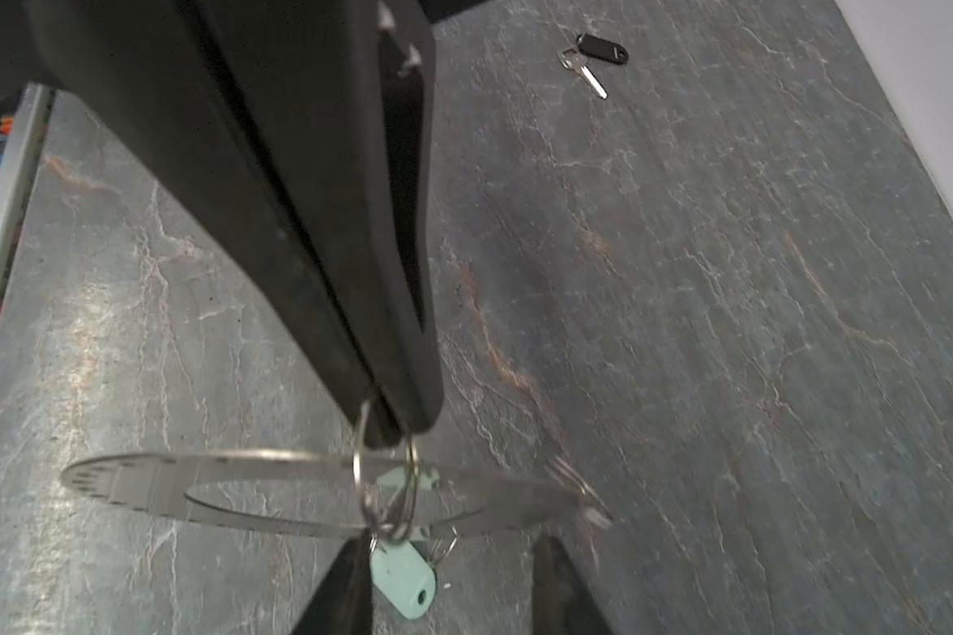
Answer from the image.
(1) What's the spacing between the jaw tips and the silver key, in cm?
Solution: I'd put it at 42.1 cm.
